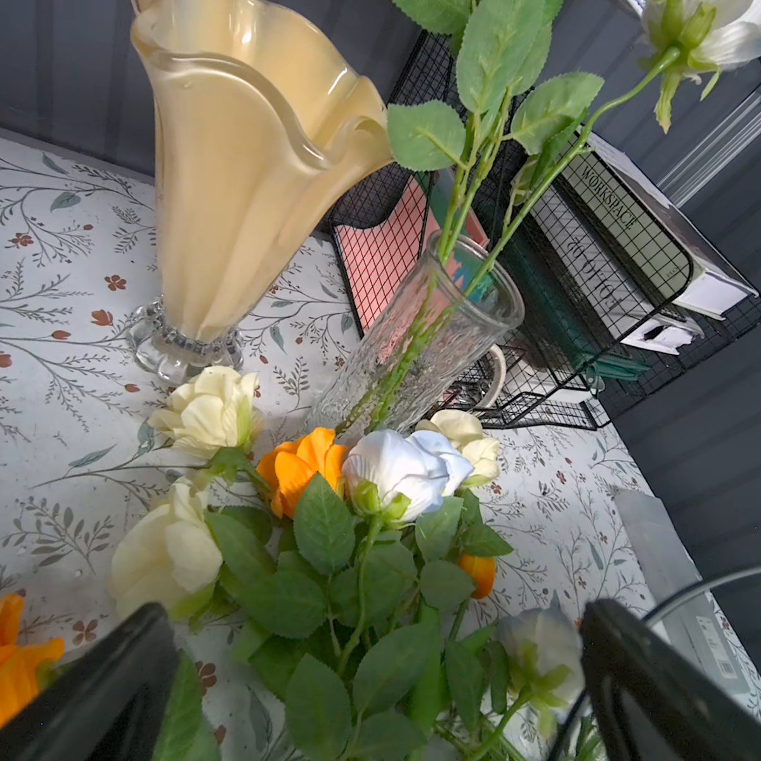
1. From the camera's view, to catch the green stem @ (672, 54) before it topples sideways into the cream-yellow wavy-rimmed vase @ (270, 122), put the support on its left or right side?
left
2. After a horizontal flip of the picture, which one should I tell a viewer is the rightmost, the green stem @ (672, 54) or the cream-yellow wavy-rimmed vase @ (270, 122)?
the cream-yellow wavy-rimmed vase
